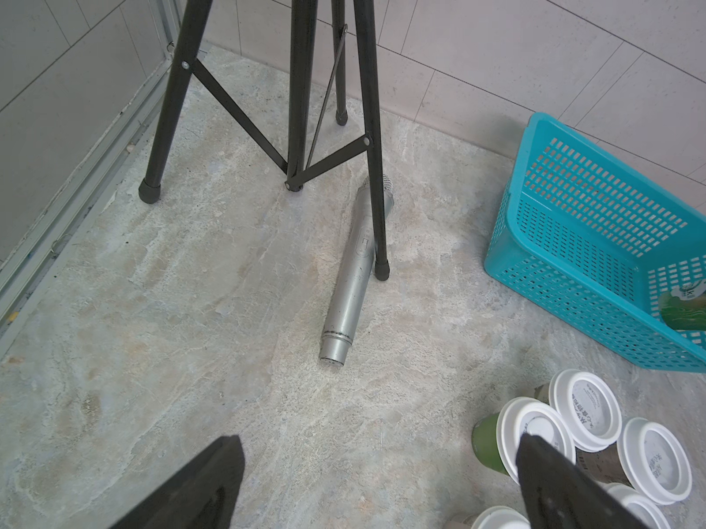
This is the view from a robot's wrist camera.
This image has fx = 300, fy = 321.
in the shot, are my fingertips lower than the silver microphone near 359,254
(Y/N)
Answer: Y.
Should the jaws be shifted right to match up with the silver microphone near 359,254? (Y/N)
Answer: N.
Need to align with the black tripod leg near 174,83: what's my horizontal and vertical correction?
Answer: Shift it 16.4 cm left and 10.9 cm up.
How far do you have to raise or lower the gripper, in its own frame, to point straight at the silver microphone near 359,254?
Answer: You'd move 4.2 cm down.
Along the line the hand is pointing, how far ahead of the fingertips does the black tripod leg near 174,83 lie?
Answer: About 21.0 cm along the axis.
